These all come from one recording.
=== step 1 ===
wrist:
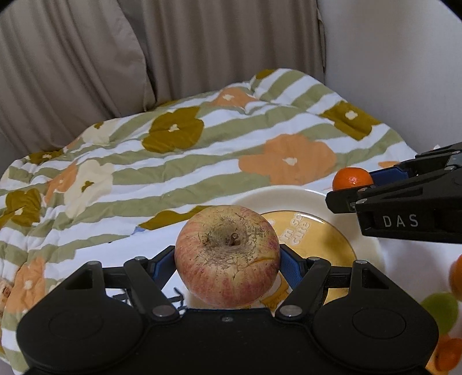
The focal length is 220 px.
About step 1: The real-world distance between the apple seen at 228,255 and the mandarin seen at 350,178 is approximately 11.5 cm.
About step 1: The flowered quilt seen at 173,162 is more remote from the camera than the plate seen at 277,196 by 42.6 cm.
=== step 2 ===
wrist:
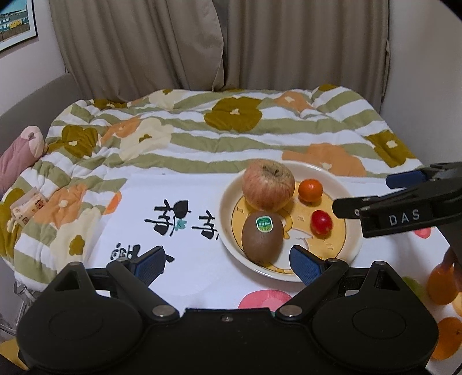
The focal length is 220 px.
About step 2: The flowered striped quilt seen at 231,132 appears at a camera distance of 82.4 cm.
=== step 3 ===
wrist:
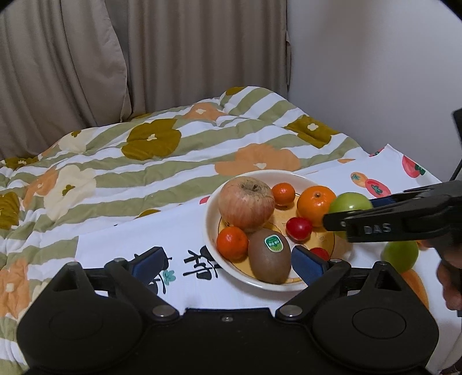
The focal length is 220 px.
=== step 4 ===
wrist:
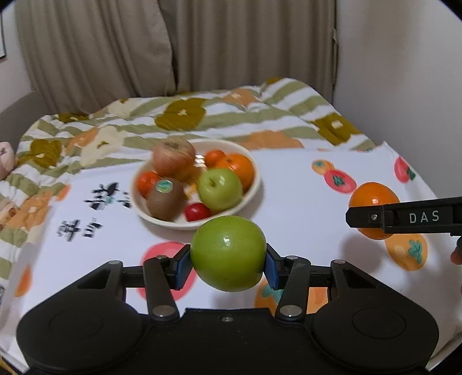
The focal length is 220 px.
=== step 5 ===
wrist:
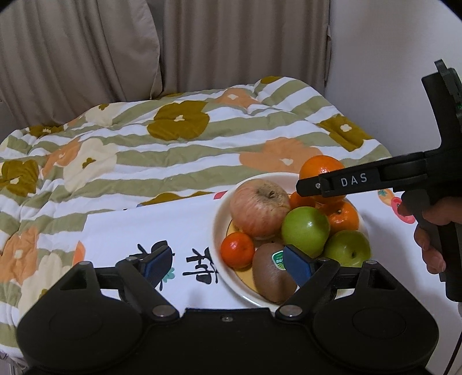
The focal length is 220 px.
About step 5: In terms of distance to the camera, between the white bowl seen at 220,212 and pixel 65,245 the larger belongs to pixel 65,245.
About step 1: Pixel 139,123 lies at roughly 86.8 cm from the camera.
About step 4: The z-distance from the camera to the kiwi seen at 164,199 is 26.9 cm.
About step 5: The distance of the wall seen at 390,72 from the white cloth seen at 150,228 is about 113.3 cm.
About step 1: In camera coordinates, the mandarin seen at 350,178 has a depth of 15.1 cm.
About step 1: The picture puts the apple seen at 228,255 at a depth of 11.4 cm.
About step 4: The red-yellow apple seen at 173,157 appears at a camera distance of 29.7 cm.
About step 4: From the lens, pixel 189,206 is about 26.5 cm away.
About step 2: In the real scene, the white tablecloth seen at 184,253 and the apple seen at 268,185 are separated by 13.6 cm, point to point.
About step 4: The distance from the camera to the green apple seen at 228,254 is 11.7 cm.
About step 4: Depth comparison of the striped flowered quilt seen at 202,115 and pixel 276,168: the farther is the striped flowered quilt seen at 202,115.
